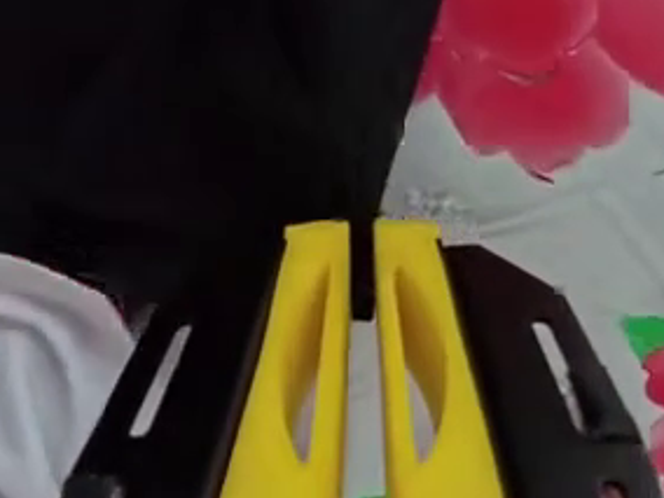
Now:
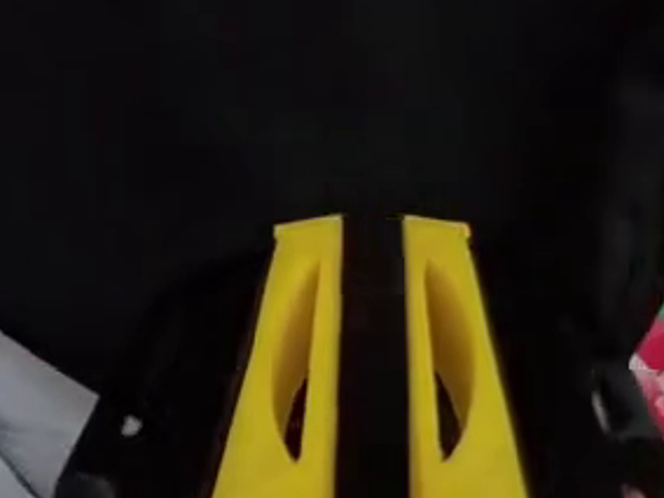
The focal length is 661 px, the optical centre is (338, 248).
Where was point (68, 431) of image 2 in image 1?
out of view
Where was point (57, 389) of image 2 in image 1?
out of view
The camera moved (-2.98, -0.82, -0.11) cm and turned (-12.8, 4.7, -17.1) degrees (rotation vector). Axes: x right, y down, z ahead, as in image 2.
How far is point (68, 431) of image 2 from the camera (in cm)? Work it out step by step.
Match in image 1: out of view, so can't triangulate
Depth by eye ≈ 21.7 cm
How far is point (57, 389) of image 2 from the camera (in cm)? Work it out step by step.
Match in image 1: out of view, so can't triangulate
Depth by eye ≈ 21.8 cm
